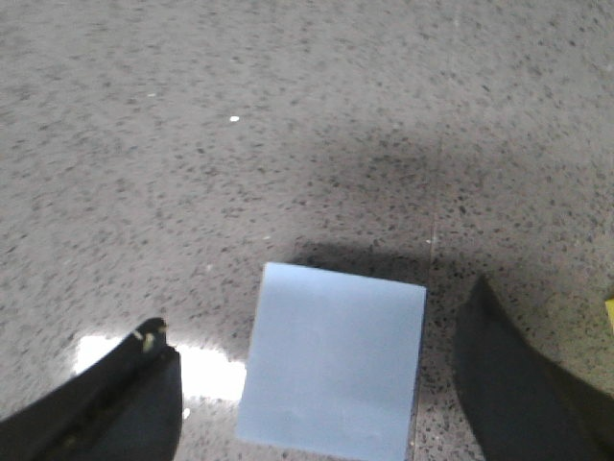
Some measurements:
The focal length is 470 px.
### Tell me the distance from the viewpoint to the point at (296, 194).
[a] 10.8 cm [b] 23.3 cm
[b] 23.3 cm

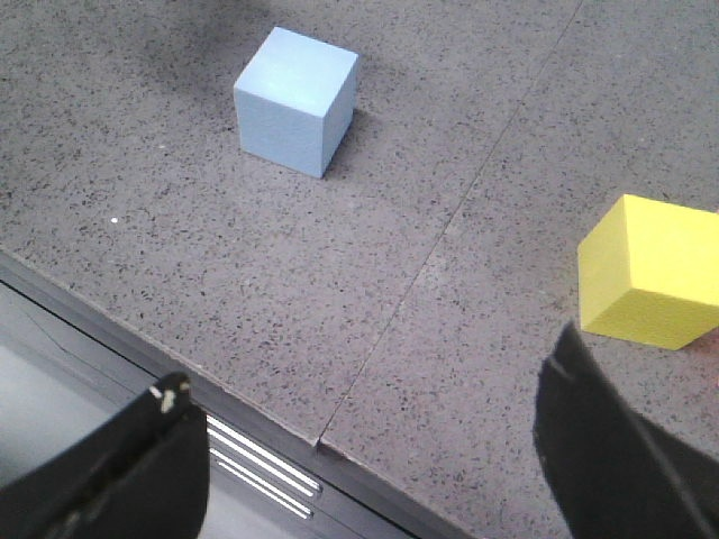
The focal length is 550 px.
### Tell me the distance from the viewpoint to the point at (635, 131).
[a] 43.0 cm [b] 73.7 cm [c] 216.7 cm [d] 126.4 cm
[a] 43.0 cm

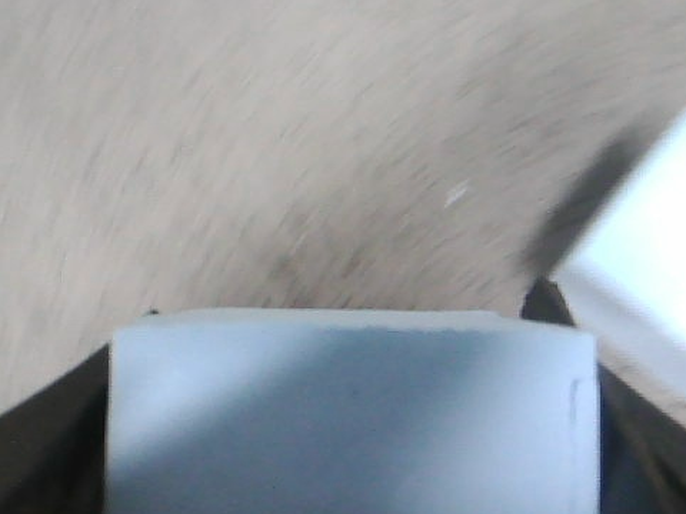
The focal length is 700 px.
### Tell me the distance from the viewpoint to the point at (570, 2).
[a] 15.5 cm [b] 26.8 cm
[b] 26.8 cm

